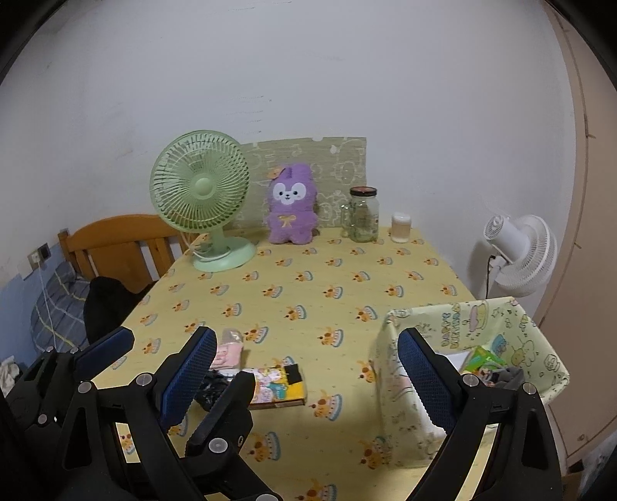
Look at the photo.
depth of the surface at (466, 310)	0.23 meters
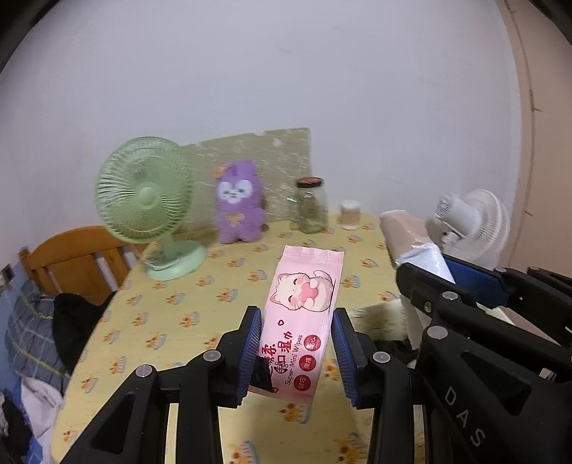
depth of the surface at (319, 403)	0.21 meters
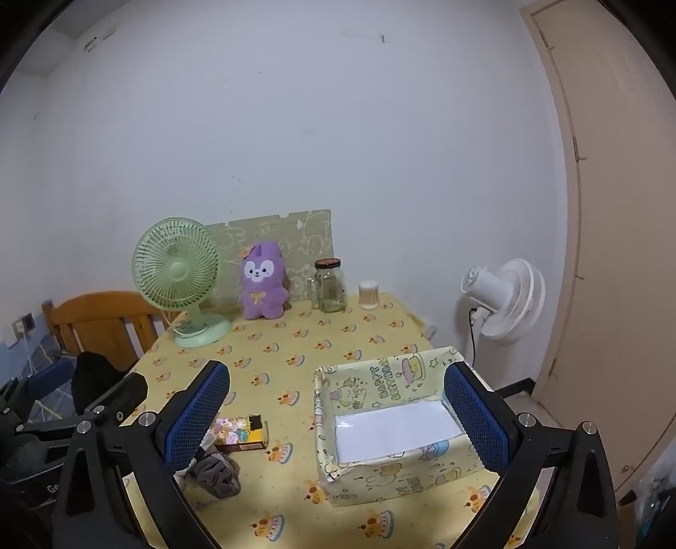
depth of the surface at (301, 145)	0.68 meters
